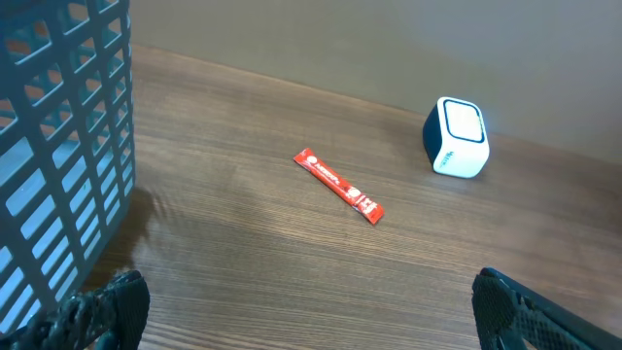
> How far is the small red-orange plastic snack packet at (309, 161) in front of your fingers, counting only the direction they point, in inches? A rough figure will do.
14 inches
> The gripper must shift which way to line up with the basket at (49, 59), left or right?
left
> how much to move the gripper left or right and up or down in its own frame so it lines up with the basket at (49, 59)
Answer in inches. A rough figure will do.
left by 5 inches, then up by 2 inches
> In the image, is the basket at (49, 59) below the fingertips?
no
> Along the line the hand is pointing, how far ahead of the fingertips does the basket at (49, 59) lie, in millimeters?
96 millimeters
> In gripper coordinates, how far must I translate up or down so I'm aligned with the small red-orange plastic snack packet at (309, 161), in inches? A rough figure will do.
down by 5 inches
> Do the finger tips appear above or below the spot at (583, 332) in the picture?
above
